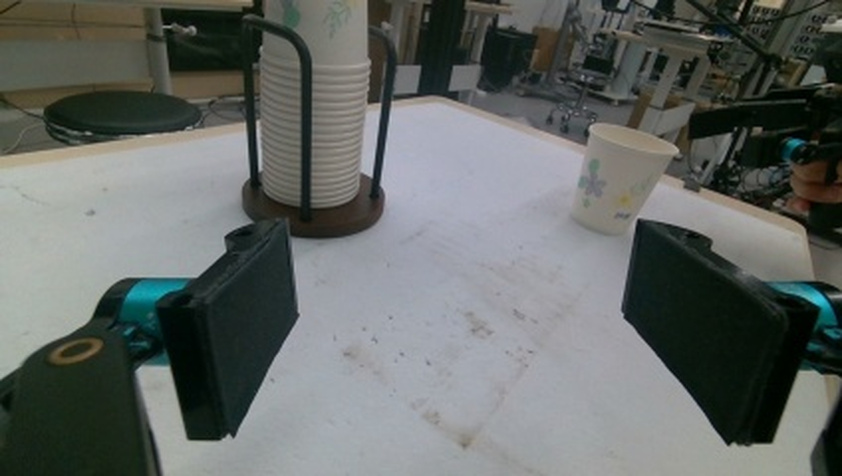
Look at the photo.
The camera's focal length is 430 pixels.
width of the lone cup at column 624, row 177 (centimetres): 5.7
the lone cup at column 624, row 177 real-world length (centimetres): 9.8
the holder at column 306, row 131 camera range (centimetres): 26.2
